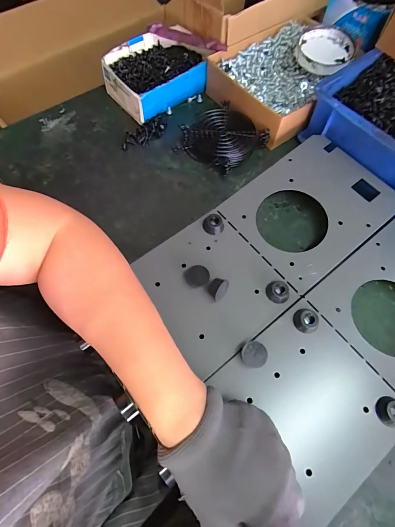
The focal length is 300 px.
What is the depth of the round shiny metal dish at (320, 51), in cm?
45.5
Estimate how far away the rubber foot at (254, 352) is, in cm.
29.5
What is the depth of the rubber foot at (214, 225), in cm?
35.9
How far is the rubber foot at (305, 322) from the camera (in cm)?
31.0
